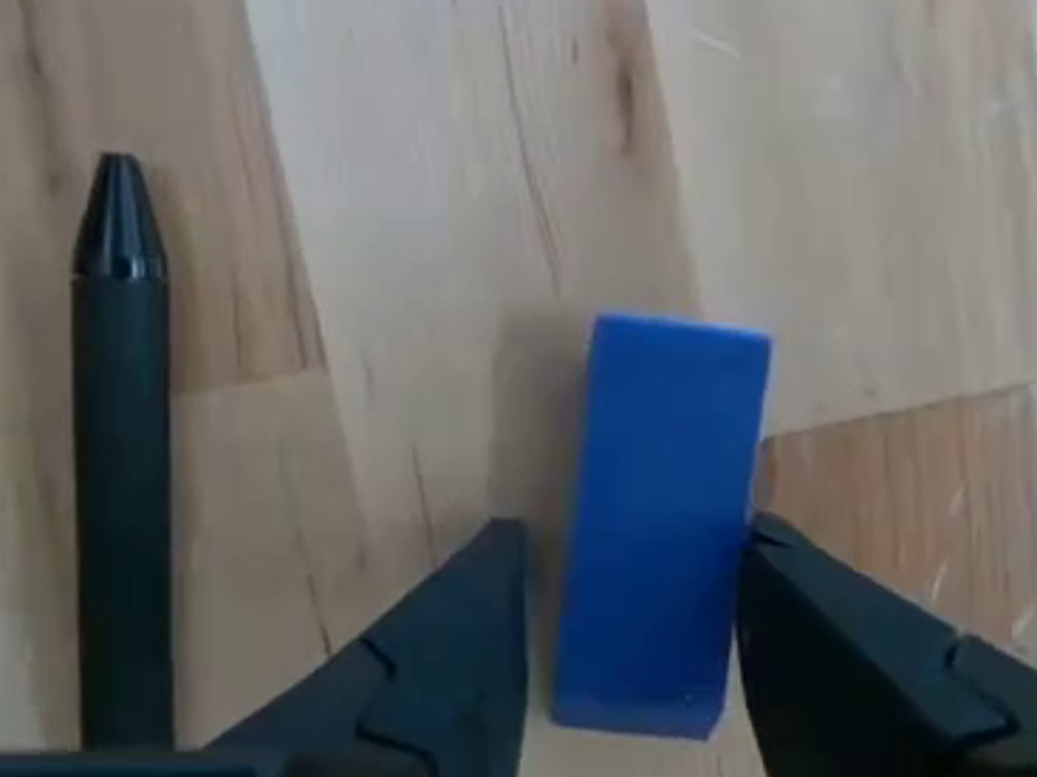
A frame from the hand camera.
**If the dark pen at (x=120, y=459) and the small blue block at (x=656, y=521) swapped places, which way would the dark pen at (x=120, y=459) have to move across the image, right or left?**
right

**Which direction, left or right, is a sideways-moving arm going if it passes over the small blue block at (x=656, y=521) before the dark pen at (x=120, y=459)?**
left

